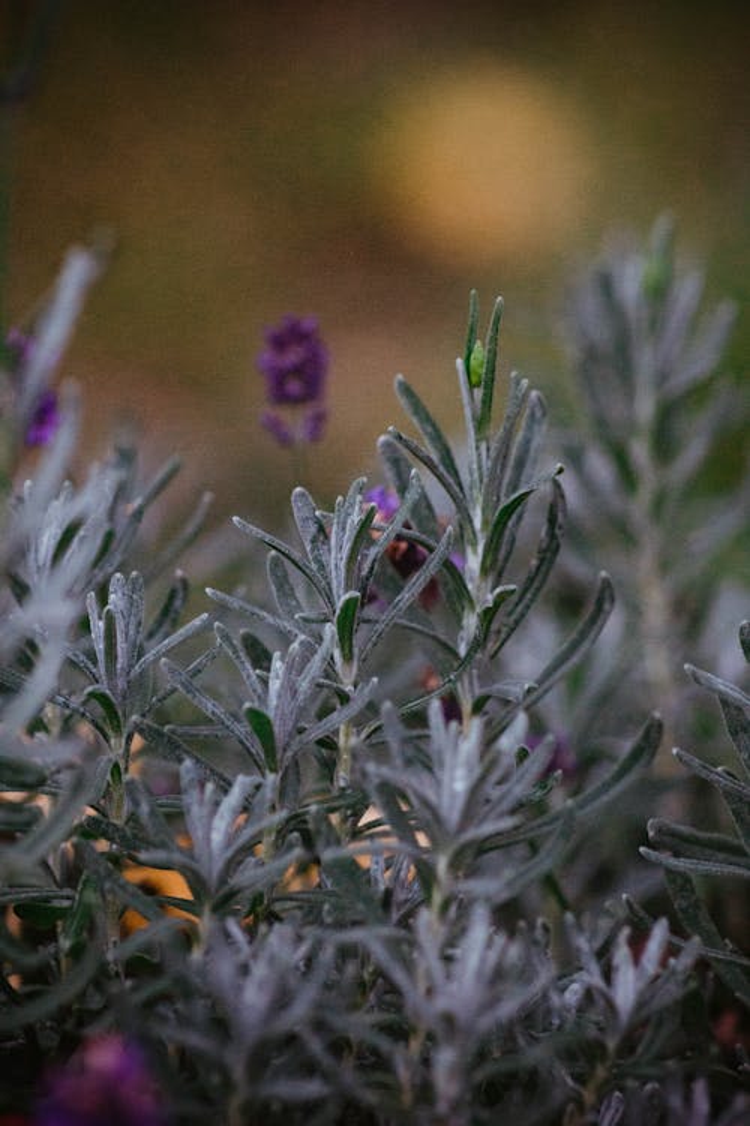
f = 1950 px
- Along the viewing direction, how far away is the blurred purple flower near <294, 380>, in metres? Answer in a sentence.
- I'd estimate 0.463m.
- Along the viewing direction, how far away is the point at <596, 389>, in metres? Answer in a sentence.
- I'd estimate 0.526m.
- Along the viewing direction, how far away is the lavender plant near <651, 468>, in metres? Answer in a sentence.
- I'd estimate 0.521m.
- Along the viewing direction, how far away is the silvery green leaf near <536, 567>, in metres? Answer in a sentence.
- I'd estimate 0.391m.
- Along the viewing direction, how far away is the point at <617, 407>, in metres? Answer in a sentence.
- I'd estimate 0.531m.
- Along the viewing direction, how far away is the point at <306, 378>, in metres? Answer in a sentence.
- I'd estimate 0.464m.
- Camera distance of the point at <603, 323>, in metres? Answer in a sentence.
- It's about 0.535m away.
